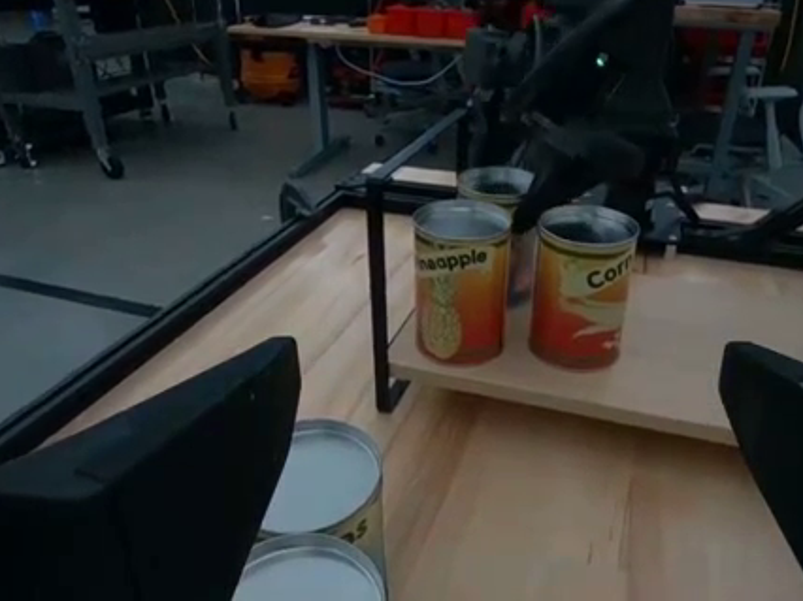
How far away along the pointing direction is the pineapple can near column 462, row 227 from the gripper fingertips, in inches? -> 12
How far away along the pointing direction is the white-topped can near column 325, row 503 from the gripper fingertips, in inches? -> 4
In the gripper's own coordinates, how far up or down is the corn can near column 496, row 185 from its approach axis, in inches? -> down by 2
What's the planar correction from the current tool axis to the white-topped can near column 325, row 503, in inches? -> left by 3 / down by 5
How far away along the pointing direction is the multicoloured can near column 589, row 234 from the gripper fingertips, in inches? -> 12
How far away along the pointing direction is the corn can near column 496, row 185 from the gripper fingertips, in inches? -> 15
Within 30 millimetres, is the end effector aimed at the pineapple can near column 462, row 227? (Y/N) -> N
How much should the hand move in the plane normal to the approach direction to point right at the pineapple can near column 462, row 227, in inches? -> left by 1 / down by 2
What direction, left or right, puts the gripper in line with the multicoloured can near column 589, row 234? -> right
